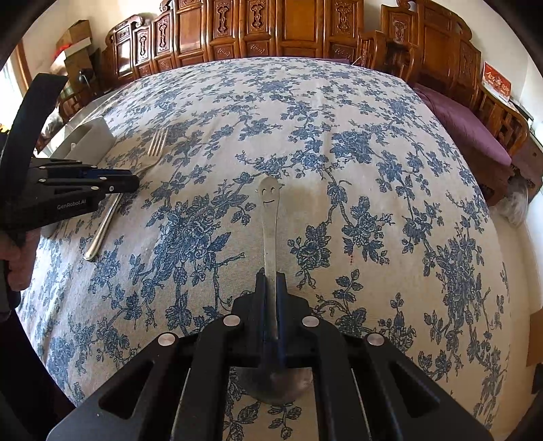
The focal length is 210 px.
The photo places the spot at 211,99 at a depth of 29.3 cm.
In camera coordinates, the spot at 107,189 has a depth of 14.5 cm.
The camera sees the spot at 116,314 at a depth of 11.9 cm.
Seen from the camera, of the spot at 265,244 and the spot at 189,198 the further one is the spot at 189,198.
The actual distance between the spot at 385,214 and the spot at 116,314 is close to 23.0 cm.
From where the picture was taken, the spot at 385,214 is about 15.4 cm away.
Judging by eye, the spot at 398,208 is 15.7 cm from the camera.
